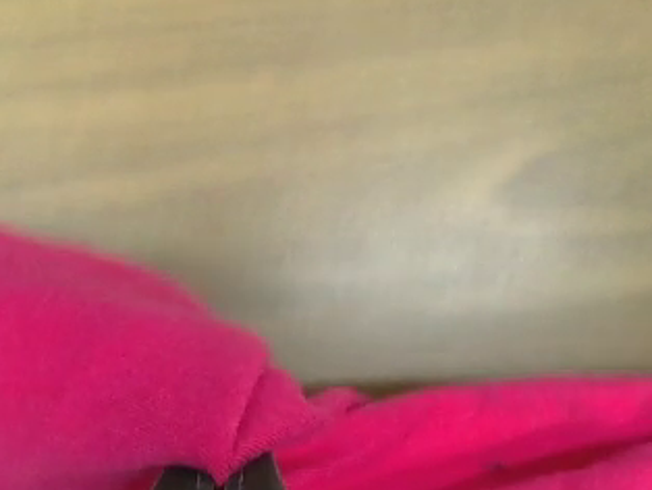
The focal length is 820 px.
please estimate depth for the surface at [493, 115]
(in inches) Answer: 11.2
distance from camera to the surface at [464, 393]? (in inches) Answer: 10.1
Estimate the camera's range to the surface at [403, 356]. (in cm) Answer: 26.9
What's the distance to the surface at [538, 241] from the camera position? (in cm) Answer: 28.4
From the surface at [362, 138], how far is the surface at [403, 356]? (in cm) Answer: 7.2
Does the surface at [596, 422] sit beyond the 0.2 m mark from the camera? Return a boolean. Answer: True
